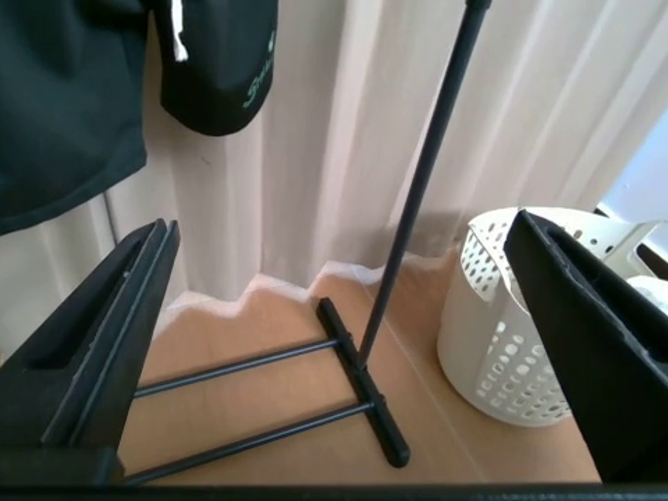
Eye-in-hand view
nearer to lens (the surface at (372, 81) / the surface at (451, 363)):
The surface at (372, 81).
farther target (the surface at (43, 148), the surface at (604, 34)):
The surface at (604, 34).
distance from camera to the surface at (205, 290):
40.6 in.
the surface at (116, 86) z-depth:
14.5 in.
